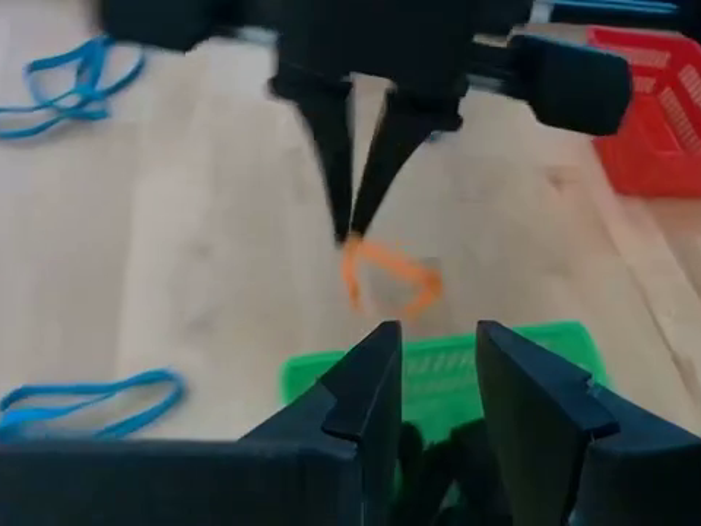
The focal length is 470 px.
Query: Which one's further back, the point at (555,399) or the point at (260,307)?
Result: the point at (260,307)
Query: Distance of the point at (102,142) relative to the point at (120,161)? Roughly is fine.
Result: 2 centimeters
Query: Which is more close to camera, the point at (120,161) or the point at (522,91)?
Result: the point at (522,91)
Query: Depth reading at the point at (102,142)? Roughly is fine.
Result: 33 centimeters
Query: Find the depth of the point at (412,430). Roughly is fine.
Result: 22 centimeters
